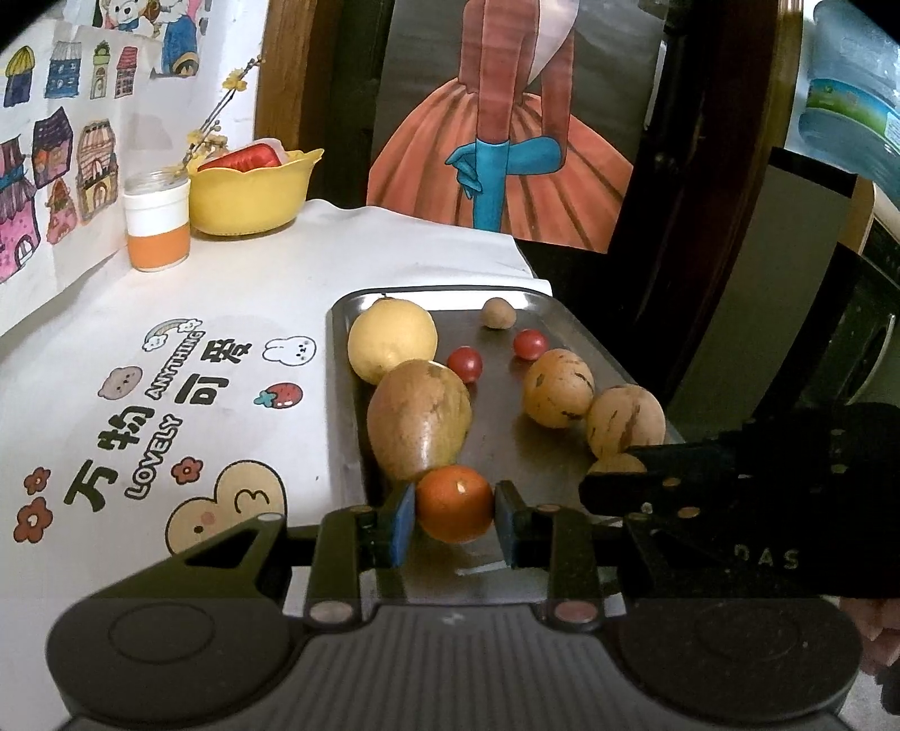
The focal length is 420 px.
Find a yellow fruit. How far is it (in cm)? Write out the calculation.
Position in the image: (395, 331)
Endpoints: (348, 354), (431, 318)
Apparent size = sqrt((431 - 348)^2 + (354 - 318)^2) = 90 px
Real size ≈ 5.6 cm
Distance = focal length * real size / apparent size = 420 * 5.6 / 90 = 26.1 cm
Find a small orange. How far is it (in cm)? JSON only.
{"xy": [454, 501], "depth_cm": 15.1}
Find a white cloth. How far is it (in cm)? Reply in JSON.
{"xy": [260, 290], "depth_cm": 35.7}
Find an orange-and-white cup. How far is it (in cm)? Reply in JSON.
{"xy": [157, 226], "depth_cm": 33.6}
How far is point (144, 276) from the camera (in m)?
0.354
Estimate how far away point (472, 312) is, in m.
0.367
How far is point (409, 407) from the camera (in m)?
0.188
